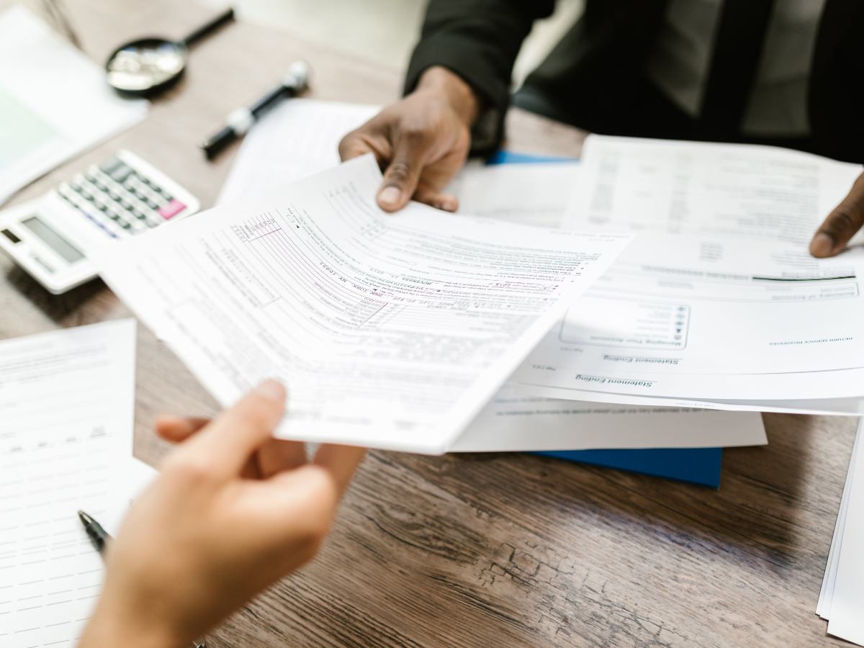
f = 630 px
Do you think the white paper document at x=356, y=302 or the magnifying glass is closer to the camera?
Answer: The white paper document
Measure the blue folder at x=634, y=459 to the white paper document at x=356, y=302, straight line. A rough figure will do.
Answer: 19 cm
